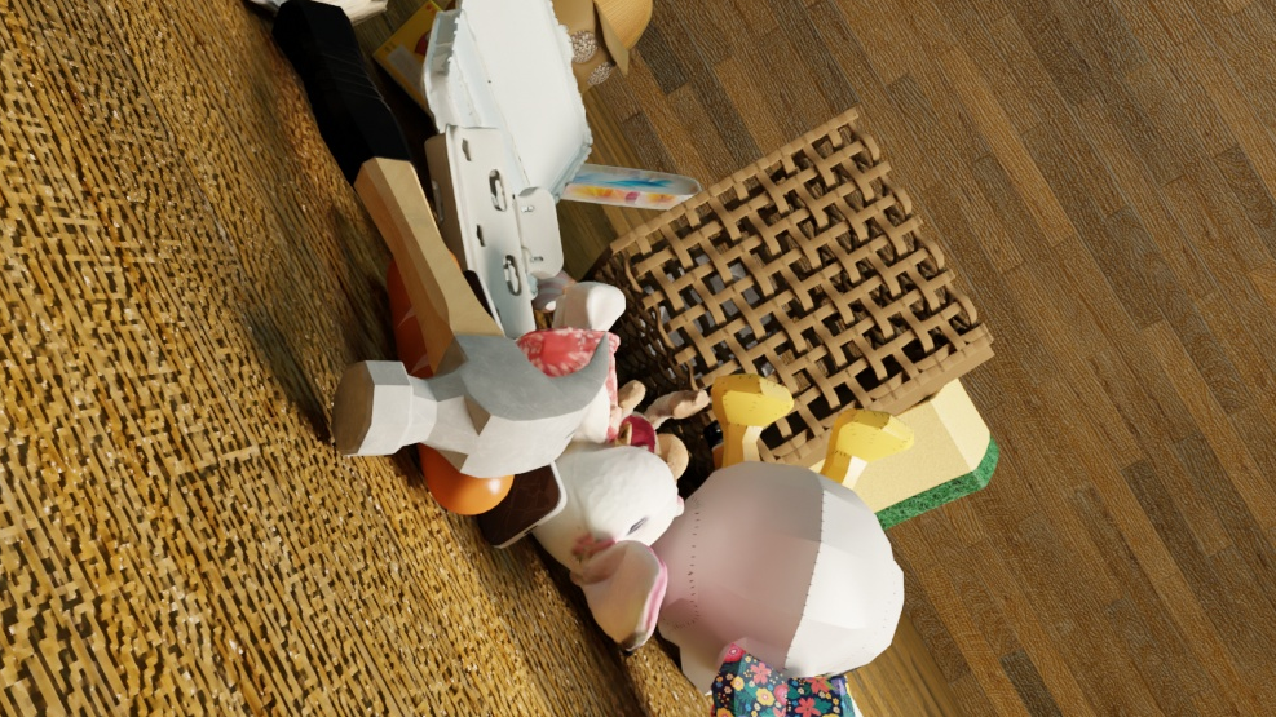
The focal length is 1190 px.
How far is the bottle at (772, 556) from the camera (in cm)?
79.1
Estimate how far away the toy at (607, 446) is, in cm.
61.4
